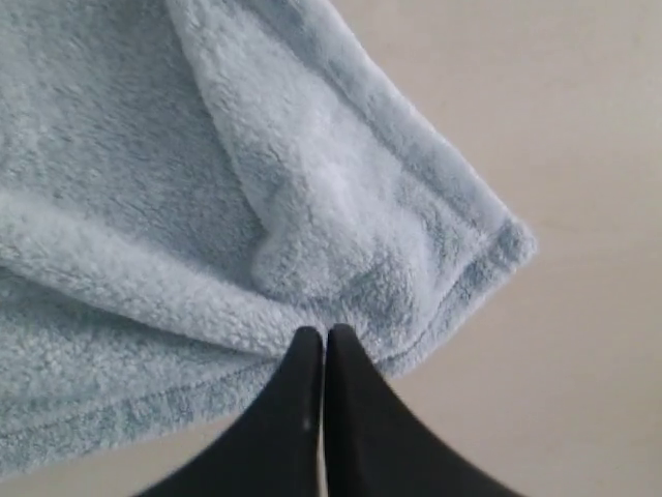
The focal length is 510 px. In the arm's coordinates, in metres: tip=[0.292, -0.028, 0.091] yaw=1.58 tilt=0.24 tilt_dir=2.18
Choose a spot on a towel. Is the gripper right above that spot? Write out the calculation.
Towel: at (221, 181)
Where the gripper would land: (278, 249)
Offset right in the picture ~ -0.023 m
Offset up in the picture ~ 0.028 m
Picture right, in the arm's axes = (cos(yaw), sin(yaw)) = (cos(1.58), sin(1.58)) = (-0.009, 1.000)
Picture up, in the arm's axes = (-sin(yaw), cos(yaw)) = (-1.000, -0.009)
Move = offset right * picture right + offset up * picture up = -0.023 * (-0.009, 1.000) + 0.028 * (-1.000, -0.009) = (-0.028, -0.023) m
Target = tip + move = (0.292, -0.028) + (-0.028, -0.023) = (0.264, -0.051) m
Length of the move = sqrt((-0.028)**2 + (-0.023)**2) = 0.036 m
Lined up (within 0.02 m)? 0.036 >= 0.02, so no
